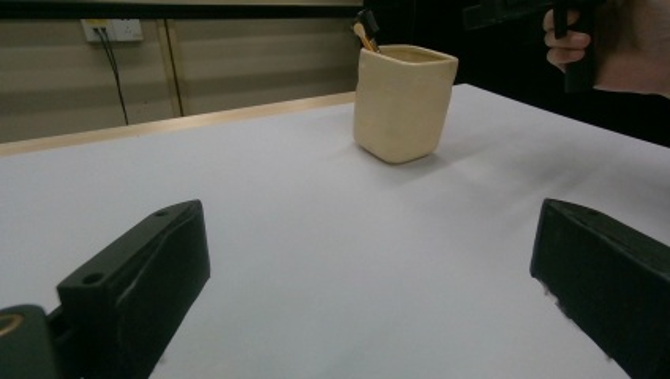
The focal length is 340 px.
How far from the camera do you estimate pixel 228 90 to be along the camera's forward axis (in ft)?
5.046

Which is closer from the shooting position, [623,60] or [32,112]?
[623,60]

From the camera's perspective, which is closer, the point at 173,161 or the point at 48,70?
the point at 173,161

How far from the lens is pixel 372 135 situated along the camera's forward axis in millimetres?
373

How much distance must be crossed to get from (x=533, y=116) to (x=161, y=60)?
1.313 meters

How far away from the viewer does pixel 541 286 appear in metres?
0.239

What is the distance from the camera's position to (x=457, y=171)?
0.374m

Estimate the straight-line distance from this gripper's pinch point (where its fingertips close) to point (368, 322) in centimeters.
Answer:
11.7

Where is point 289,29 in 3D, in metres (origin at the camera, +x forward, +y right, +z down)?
(1.572, -0.210, -0.741)

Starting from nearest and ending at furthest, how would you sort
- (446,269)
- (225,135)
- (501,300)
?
(501,300)
(446,269)
(225,135)

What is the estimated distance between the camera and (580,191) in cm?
35.5

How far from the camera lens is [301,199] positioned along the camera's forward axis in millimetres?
310

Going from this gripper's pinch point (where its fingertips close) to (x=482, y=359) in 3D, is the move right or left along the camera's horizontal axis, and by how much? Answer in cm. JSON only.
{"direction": "right", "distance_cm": 7.2}

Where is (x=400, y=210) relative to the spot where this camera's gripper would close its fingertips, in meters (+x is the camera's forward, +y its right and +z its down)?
(0.191, 0.048, 0.011)

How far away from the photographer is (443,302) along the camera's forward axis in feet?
0.728

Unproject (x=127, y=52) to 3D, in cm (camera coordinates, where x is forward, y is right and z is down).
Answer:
(123.4, -75.6, -49.9)

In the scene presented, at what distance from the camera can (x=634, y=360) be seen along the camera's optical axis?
0.069 m

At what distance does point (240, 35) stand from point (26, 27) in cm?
70.2

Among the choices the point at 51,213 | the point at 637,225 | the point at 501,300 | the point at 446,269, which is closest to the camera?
the point at 501,300

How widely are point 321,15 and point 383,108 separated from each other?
3.292 ft

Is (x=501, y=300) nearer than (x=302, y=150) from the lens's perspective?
Yes

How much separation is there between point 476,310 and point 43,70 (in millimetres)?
1449

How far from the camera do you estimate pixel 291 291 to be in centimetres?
22.1

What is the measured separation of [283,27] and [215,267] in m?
1.547

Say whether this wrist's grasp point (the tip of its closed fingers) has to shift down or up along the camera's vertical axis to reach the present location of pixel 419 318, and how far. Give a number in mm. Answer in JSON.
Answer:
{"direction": "down", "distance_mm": 71}

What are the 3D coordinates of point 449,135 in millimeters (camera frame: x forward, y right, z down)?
(461, 153, -74)

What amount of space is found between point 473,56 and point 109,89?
1.293 metres
